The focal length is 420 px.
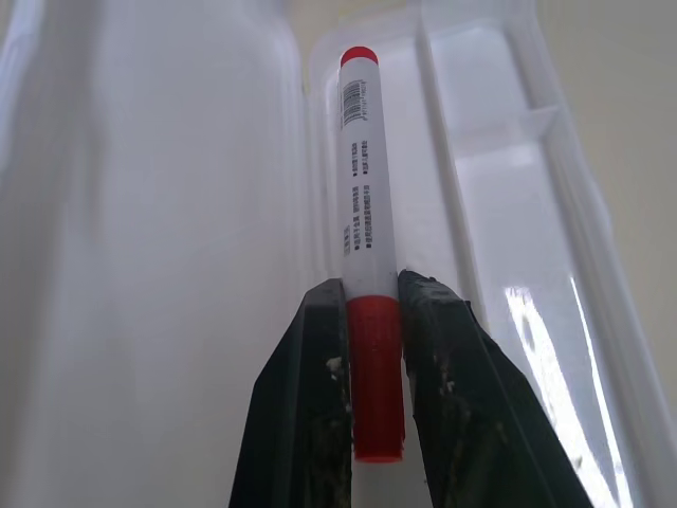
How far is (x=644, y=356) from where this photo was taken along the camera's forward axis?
0.379 feet

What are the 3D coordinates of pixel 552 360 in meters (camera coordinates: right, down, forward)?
(0.064, 0.031, 0.123)

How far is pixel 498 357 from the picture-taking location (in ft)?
0.217

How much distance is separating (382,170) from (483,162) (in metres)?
0.061

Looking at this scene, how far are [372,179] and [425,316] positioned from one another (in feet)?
0.142

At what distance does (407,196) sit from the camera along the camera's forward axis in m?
0.151

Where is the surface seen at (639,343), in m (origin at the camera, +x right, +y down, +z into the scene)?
(0.086, 0.025, 0.117)

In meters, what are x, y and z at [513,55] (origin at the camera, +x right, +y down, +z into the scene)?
(0.070, -0.080, 0.163)

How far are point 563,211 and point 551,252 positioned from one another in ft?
0.051

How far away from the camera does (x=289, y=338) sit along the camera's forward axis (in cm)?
7.3

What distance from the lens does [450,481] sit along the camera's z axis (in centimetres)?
6.4

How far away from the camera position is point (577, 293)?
127 millimetres

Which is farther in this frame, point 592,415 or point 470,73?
point 470,73

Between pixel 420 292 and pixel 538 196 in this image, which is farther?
pixel 538 196

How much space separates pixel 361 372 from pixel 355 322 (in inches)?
0.41

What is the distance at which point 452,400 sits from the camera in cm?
6.2

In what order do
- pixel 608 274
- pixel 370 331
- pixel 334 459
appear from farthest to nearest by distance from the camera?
pixel 608 274 > pixel 370 331 > pixel 334 459

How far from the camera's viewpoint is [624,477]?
0.108m

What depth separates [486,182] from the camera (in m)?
0.148

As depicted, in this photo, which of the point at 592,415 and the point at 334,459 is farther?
the point at 592,415

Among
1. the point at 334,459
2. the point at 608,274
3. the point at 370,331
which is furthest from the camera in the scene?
the point at 608,274

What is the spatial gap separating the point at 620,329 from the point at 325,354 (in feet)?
0.327

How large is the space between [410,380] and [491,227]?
7.9 cm
